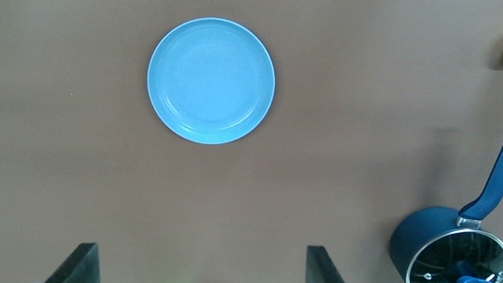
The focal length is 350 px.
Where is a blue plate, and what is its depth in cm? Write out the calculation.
Pixel: (211, 78)
Edge pixels: (148, 81), (274, 81)
Size in the image = 274 - 148 = 126 px
Real size ≈ 20.0 cm
Distance = focal length * real size / size in the image = 350 * 20.0 / 126 = 55.6 cm
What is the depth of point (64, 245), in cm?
66.1
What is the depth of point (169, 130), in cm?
59.6
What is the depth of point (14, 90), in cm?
58.0
